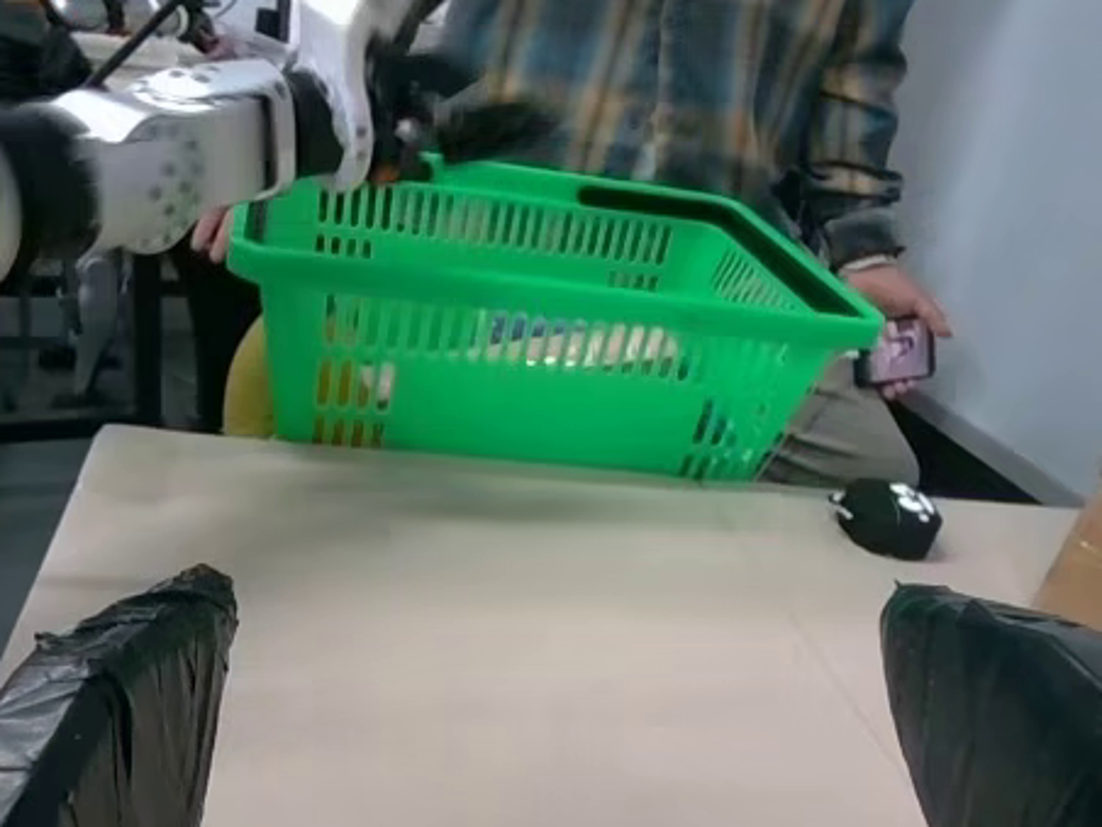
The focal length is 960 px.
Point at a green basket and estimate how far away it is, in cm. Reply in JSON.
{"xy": [486, 311], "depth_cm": 55.8}
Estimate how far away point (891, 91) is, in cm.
94.5
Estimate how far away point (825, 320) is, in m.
0.577
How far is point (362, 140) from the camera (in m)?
0.463
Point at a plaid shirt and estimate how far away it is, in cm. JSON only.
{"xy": [725, 69], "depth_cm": 89.5}
